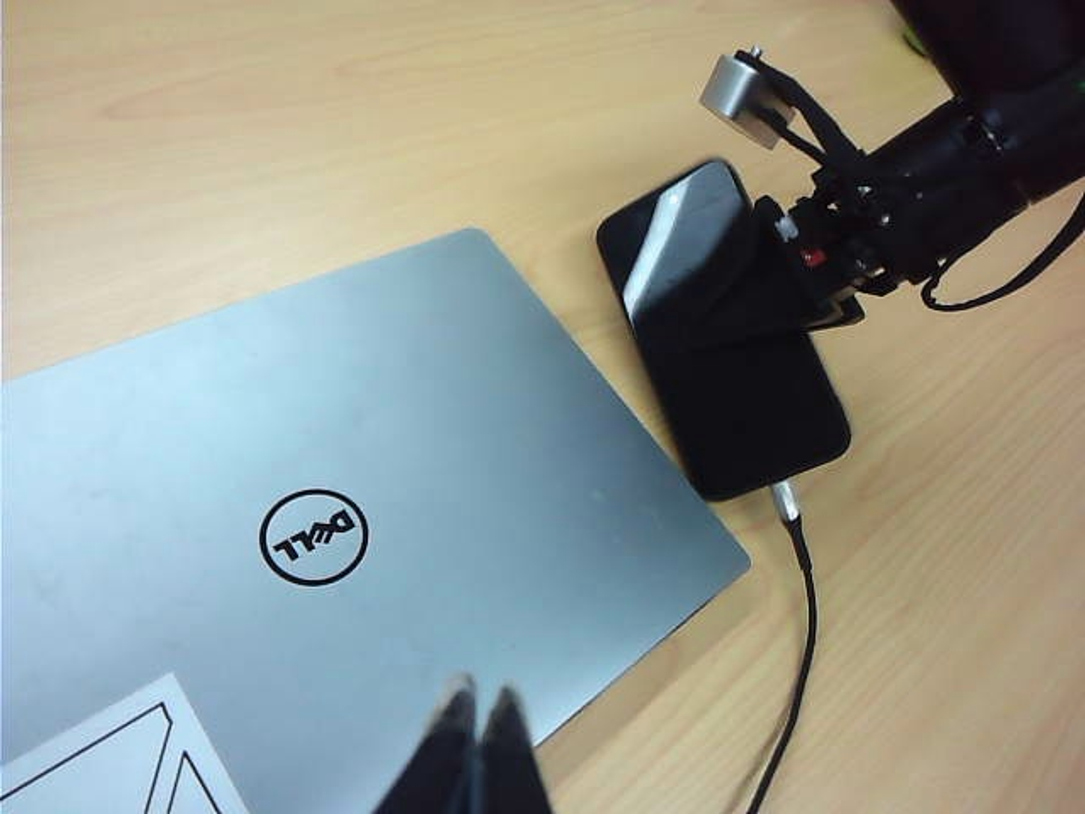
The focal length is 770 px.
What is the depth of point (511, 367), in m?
0.375
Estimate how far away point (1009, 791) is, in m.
0.361
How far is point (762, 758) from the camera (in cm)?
33.2
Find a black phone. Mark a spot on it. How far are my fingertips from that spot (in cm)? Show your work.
Where the fingertips would meet: at (481, 717), depth ≈ 9.5 cm
Black phone: at (751, 406), depth ≈ 37.3 cm
Ahead = object depth − fingertip depth = 37.3 − 9.5 = 27.8 cm
Right of the fingertips ≈ 10.4 cm
Down from the fingertips ≈ -3.9 cm
Total distance = √(ahead² + right² + down²) = √(27.8² + 10.4² + (-3.9)²) = 29.9 cm
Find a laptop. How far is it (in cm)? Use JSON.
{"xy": [344, 490], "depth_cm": 31.5}
